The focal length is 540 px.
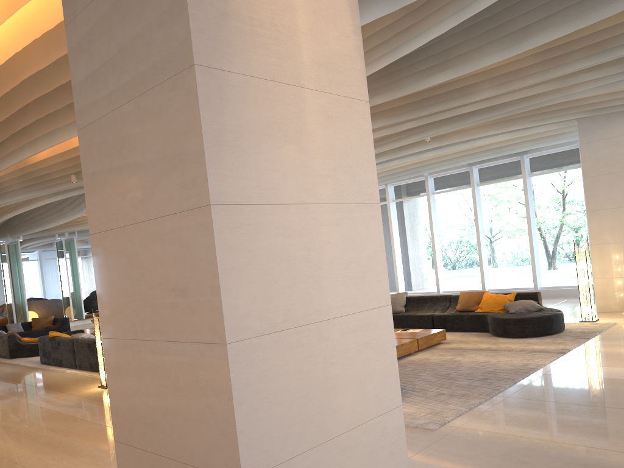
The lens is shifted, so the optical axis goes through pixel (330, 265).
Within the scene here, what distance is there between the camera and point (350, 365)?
301 cm

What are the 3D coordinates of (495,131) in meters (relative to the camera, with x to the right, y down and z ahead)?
(3.04, -2.48, 10.01)

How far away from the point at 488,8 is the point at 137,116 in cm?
419

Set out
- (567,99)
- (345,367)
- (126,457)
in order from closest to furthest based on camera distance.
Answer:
(345,367) → (126,457) → (567,99)

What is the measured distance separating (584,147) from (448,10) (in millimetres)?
6307

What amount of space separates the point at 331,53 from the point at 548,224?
1137 cm

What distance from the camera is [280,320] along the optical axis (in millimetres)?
2655

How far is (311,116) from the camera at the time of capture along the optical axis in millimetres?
2922

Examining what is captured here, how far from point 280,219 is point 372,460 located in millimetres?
1491

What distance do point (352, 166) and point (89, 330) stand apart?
14.4 meters

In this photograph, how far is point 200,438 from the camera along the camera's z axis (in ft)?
8.59

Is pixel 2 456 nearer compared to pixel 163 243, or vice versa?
pixel 163 243

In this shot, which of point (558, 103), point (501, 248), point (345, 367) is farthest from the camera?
point (501, 248)

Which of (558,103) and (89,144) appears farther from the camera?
(558,103)

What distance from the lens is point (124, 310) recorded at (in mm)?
3029

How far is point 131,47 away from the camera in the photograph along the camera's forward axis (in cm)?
273

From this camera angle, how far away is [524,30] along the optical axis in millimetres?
5550

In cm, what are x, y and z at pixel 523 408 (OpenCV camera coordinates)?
(177, 132, 496)

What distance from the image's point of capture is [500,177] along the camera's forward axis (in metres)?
13.8

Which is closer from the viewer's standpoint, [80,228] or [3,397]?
[3,397]

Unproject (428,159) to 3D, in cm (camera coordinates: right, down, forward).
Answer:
(252, -272, 1390)

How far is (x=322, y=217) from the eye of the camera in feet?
9.61

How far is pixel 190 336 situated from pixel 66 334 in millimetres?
9704
